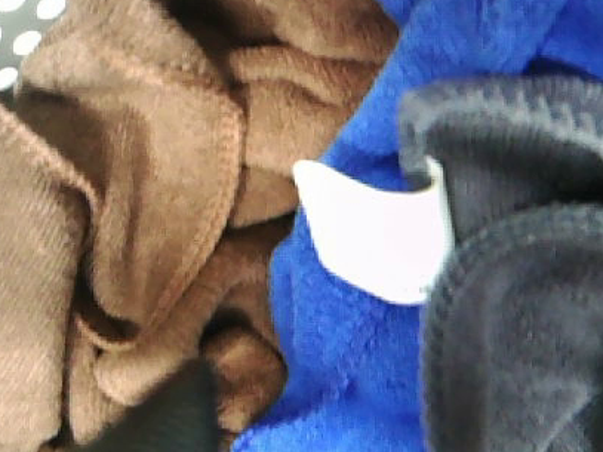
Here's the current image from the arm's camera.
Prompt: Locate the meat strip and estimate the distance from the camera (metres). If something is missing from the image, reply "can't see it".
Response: can't see it

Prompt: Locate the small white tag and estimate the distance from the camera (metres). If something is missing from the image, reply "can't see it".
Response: (380, 228), 0.121 meters

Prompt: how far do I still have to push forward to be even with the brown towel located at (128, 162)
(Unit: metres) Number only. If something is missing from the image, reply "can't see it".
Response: 0.056

